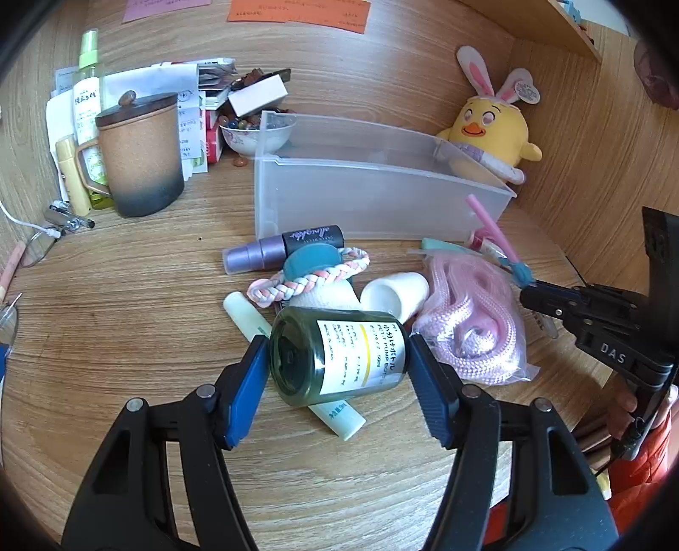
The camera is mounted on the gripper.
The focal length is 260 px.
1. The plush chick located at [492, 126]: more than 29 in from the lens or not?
no
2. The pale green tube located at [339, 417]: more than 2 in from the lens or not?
yes
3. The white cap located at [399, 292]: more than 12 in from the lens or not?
no
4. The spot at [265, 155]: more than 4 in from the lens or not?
yes
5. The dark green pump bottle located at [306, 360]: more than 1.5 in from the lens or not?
yes
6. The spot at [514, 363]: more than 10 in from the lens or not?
no
